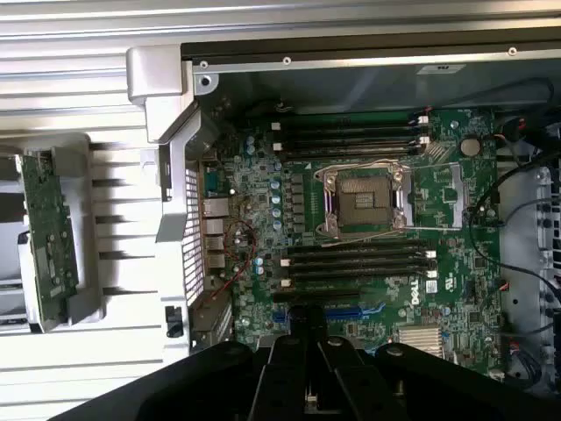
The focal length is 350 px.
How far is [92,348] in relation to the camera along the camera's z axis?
38.1cm

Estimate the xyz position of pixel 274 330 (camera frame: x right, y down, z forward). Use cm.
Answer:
(-0.5, 12.2, 36.5)

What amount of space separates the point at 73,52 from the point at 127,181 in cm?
15.1

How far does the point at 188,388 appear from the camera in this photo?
0.084 m

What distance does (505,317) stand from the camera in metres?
0.366

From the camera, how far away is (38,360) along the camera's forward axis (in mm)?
381

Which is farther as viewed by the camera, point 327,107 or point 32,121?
point 32,121

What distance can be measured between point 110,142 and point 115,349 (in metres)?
0.229

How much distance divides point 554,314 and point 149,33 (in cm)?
51.9

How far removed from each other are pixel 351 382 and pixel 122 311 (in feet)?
1.186

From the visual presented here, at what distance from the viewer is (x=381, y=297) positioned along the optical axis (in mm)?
364

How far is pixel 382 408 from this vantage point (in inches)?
2.79

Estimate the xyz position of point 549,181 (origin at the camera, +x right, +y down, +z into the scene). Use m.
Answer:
(0.276, -0.033, 0.350)

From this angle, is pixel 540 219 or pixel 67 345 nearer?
pixel 540 219

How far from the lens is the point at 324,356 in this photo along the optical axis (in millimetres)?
100

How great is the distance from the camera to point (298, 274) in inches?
14.07

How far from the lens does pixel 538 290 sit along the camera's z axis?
0.363 metres

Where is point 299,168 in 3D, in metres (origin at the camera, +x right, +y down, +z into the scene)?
(0.020, -0.047, 0.359)

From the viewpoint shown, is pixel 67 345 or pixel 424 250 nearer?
pixel 424 250

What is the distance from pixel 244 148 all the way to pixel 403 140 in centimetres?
16.4

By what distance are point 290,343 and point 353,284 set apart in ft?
0.876
